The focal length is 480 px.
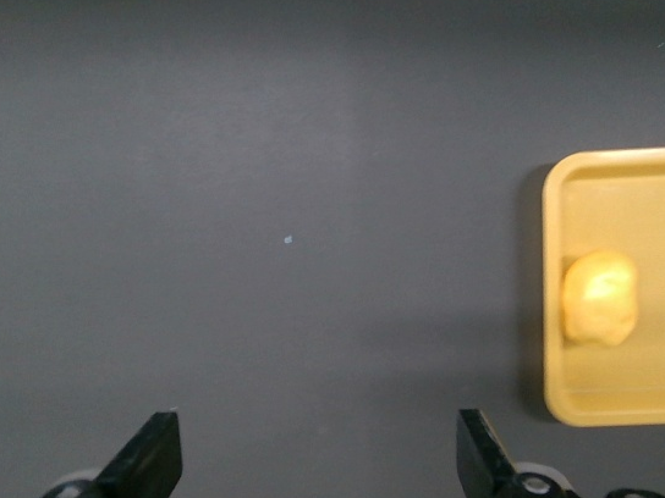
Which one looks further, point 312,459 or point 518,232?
point 312,459

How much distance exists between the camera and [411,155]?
1.540ft

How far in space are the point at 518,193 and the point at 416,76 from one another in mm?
153

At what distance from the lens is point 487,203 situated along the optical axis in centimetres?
46.7

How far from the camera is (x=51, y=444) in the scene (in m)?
0.52

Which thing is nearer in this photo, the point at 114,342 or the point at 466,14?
the point at 466,14

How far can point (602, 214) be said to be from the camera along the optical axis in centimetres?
45.7

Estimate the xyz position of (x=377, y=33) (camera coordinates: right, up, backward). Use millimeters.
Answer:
(44, 210, -465)

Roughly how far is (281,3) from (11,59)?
27.9cm

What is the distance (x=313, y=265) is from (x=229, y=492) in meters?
0.27

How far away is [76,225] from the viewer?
0.50 meters

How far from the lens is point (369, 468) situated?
1.619 feet

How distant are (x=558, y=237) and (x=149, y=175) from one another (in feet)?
1.33

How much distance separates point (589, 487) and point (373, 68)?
487 mm

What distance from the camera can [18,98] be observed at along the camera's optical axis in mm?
494

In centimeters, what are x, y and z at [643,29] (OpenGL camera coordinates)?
(29.9, 21.1, -44.6)

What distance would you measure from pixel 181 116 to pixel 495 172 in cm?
31.8

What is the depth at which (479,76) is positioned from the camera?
1.509ft

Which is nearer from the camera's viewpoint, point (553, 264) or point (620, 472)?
point (553, 264)

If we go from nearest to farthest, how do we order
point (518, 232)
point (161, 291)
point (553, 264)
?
point (553, 264)
point (518, 232)
point (161, 291)

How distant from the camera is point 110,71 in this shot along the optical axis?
0.48 m

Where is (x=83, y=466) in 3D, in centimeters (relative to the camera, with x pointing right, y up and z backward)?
(-27.2, -23.9, -51.7)

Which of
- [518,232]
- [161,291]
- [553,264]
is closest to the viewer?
[553,264]
